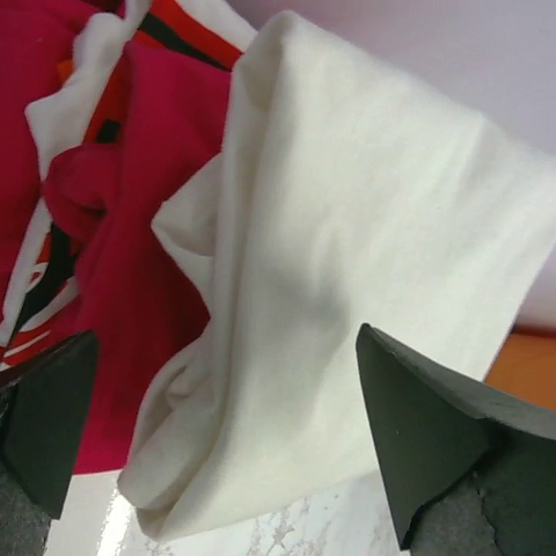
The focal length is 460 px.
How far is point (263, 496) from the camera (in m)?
0.164
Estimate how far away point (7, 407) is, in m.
0.090
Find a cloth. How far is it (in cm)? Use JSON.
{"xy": [361, 199], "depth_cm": 15.2}
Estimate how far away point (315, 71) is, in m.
0.131
